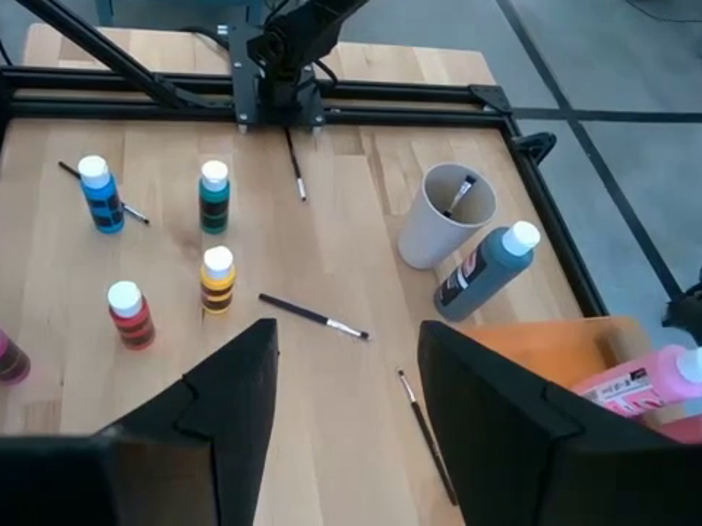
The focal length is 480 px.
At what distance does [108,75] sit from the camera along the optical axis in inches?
24.39

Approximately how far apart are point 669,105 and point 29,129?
291.6 cm

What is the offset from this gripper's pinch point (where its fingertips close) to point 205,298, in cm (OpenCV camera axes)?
(-15.5, 2.0, 38.0)

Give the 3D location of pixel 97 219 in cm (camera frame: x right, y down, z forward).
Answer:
(-28.3, -4.8, 50.5)

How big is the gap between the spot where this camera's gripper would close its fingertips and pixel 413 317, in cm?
47.4

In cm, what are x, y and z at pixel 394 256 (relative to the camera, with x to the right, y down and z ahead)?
(5.3, -0.9, 61.3)

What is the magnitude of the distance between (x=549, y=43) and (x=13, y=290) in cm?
282.2

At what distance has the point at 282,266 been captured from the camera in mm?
565

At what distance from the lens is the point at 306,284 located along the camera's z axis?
0.562m

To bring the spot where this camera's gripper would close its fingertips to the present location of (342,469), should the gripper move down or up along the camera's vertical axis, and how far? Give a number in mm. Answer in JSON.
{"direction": "down", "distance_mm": 187}

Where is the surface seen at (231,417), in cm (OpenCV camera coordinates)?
(-1.7, 2.2, 6.6)

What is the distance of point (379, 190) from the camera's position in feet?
2.171

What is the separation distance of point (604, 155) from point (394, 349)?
2069mm

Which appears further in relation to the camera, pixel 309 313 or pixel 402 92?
pixel 402 92

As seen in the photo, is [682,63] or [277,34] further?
[682,63]

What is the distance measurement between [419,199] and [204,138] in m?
0.310

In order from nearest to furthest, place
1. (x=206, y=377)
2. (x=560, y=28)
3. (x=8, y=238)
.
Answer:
1. (x=206, y=377)
2. (x=8, y=238)
3. (x=560, y=28)

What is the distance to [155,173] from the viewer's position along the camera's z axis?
0.585 m

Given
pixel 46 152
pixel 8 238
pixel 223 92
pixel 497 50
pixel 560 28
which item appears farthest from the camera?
pixel 560 28

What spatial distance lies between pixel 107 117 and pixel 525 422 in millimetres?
674

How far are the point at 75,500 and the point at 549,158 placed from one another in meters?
2.302

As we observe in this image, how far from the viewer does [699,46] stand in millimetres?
2971

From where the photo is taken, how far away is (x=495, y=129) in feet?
2.582

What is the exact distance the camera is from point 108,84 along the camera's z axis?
0.616 meters

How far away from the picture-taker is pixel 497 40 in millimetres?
2495

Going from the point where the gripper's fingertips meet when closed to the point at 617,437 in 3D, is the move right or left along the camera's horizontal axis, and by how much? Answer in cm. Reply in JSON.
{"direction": "right", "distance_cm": 3.2}

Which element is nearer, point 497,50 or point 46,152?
point 46,152
